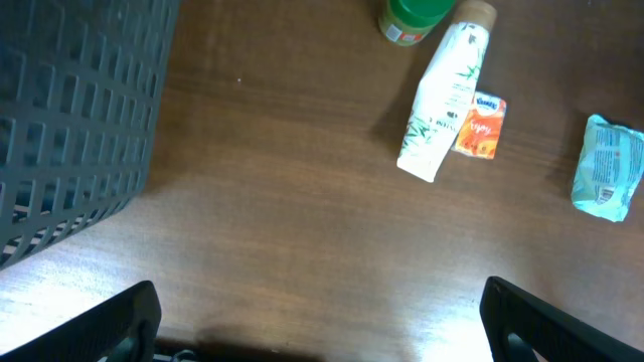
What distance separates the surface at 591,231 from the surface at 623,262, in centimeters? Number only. 6.4
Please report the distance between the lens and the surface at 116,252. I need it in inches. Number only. 16.3
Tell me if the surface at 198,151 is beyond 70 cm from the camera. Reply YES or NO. NO
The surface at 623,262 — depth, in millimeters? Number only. 442
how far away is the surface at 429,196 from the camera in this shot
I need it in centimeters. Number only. 42.7
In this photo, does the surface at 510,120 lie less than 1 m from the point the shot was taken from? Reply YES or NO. YES
